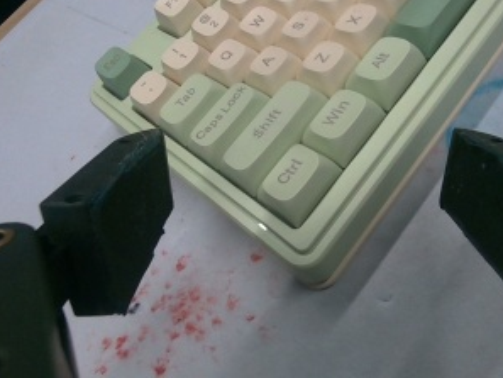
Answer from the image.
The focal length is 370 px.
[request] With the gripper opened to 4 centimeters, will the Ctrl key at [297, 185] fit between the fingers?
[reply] Yes.
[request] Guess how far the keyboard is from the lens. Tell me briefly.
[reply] Looks like 12.8 centimeters.
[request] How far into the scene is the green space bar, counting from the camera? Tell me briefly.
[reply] 11.8 centimeters from the camera.
